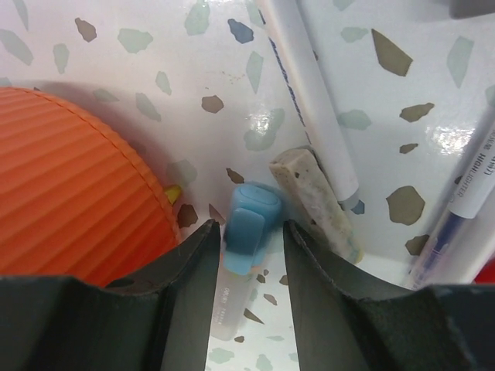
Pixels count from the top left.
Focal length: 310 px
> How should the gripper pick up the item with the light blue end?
Close the two fingers gently on its sides, taking care not to knock the greyish block beside it.
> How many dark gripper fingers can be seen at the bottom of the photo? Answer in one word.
Two
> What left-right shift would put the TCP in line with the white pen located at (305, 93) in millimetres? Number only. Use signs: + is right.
20
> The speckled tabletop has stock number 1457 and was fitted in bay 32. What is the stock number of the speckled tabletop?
Stock number 1457
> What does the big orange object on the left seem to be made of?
It seems to be made of ridged plastic.
